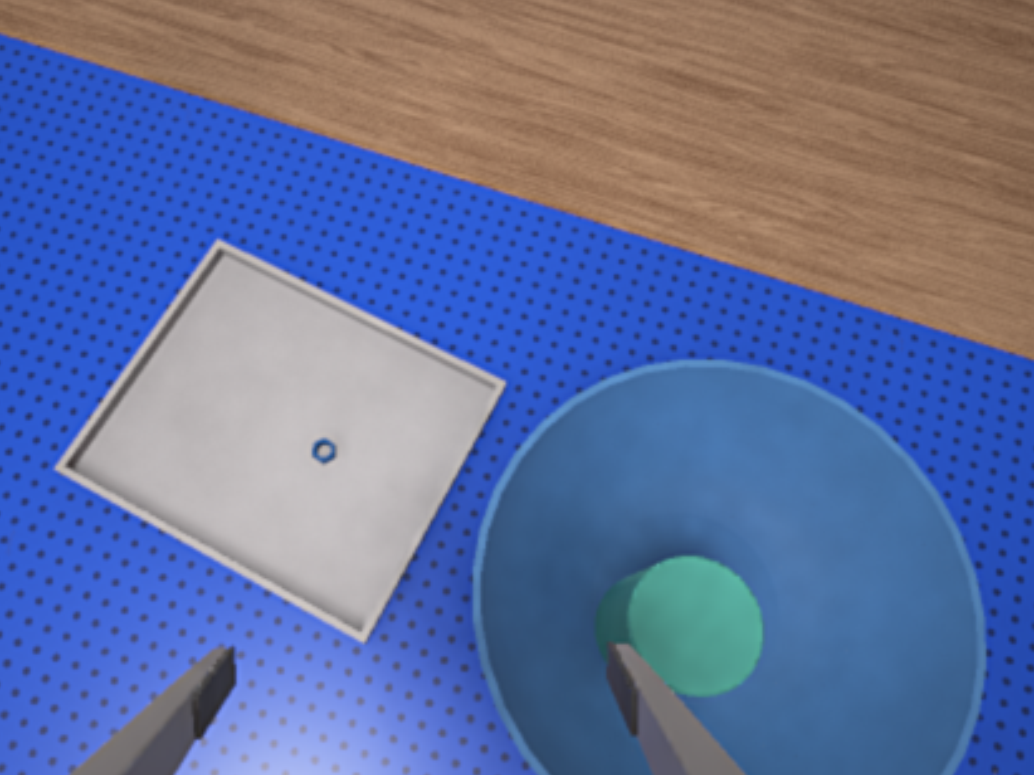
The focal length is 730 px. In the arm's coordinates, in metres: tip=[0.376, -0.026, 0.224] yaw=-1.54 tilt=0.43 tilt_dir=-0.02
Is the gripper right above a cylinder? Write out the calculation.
Cylinder: pixel (685, 625)
Where the gripper would land: (431, 659)
Offset right in the picture ≈ 0.088 m
Offset up in the picture ≈ 0.010 m
Picture right, in the arm's axes = (cos(yaw), sin(yaw)) = (cos(-1.54), sin(-1.54)) = (0.031, -1.000)
Picture up, in the arm's axes = (-sin(yaw), cos(yaw)) = (1.000, 0.031)
Move = offset right * picture right + offset up * picture up = 0.088 * (0.031, -1.000) + 0.010 * (1.000, 0.031) = (0.013, -0.088) m
Target = tip + move = (0.376, -0.026) + (0.013, -0.088) = (0.389, -0.114) m
Length of the move = sqrt(0.013^2 + (-0.088)^2) = 0.089 m
Lined up (within 0.02 m)? 0.089 >= 0.02, so no
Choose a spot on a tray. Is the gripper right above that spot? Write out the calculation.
Tray: pixel (255, 426)
Where the gripper would land: (431, 659)
Offset right in the picture ≈ -0.079 m
Offset up in the picture ≈ 0.101 m
Picture right, in the arm's axes = (cos(yaw), sin(yaw)) = (cos(-1.54), sin(-1.54)) = (0.031, -1.000)
Picture up, in the arm's axes = (-sin(yaw), cos(yaw)) = (1.000, 0.031)
Move = offset right * picture right + offset up * picture up = -0.079 * (0.031, -1.000) + 0.101 * (1.000, 0.031) = (0.099, 0.082) m
Target = tip + move = (0.376, -0.026) + (0.099, 0.082) = (0.475, 0.056) m
Length of the move = sqrt(0.099^2 + 0.082^2) = 0.129 m
Lined up (within 0.02 m)? 0.129 >= 0.02, so no
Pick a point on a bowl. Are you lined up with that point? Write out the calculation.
Bowl: pixel (818, 572)
Where the gripper would land: (431, 659)
Offset right in the picture ≈ 0.163 m
Offset up in the picture ≈ 0.033 m
Picture right, in the arm's axes = (cos(yaw), sin(yaw)) = (cos(-1.54), sin(-1.54)) = (0.031, -1.000)
Picture up, in the arm's axes = (-sin(yaw), cos(yaw)) = (1.000, 0.031)
Move = offset right * picture right + offset up * picture up = 0.163 * (0.031, -1.000) + 0.033 * (1.000, 0.031) = (0.038, -0.162) m
Target = tip + move = (0.376, -0.026) + (0.038, -0.162) = (0.414, -0.188) m
Length of the move = sqrt(0.038^2 + (-0.162)^2) = 0.166 m
Lined up (within 0.02 m)? 0.166 >= 0.02, so no
